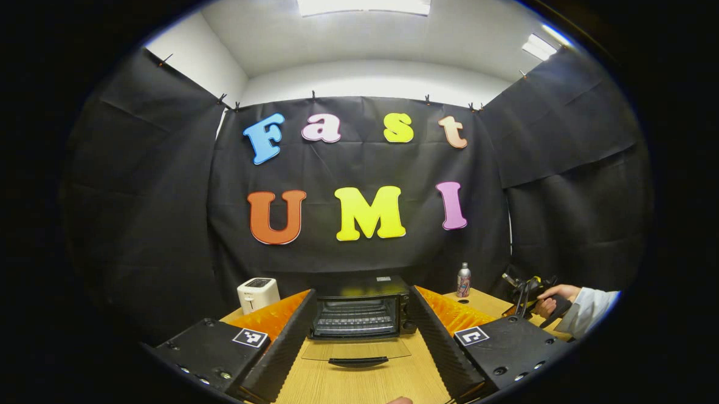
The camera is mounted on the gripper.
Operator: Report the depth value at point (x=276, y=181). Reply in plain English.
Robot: Point (x=276, y=181) sits about 99.4 cm away.
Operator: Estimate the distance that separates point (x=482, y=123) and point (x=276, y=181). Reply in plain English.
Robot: Straight line: 158.2 cm.
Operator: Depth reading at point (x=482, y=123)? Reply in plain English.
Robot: Approximately 122.3 cm.
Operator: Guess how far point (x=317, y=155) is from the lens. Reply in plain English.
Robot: It's 106.2 cm away.
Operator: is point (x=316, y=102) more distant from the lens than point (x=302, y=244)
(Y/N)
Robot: Y
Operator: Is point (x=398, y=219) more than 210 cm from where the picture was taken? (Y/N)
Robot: N
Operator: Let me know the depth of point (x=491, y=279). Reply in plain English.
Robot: Maybe 96.7 cm.
